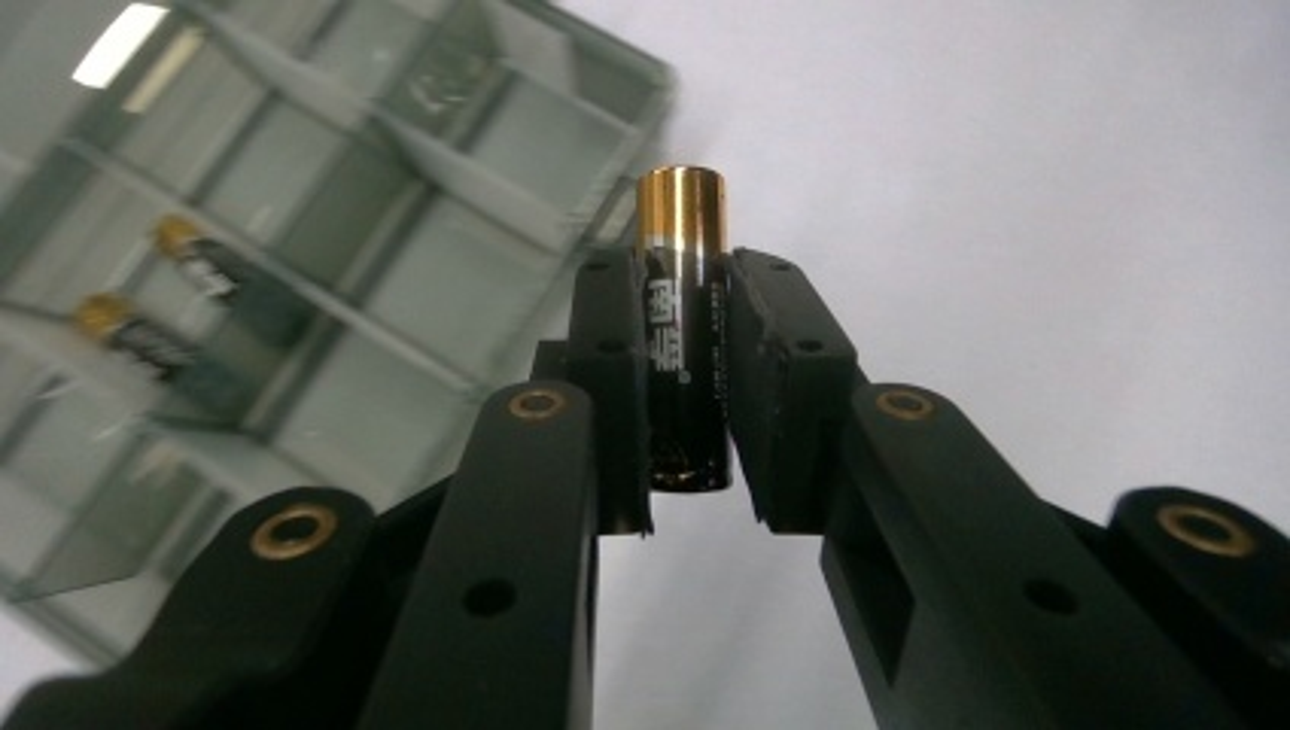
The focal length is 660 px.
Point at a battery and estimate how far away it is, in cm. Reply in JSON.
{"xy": [679, 190], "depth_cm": 11.0}
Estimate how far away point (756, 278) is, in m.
0.102
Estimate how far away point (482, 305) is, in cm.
20.3
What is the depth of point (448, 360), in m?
0.200
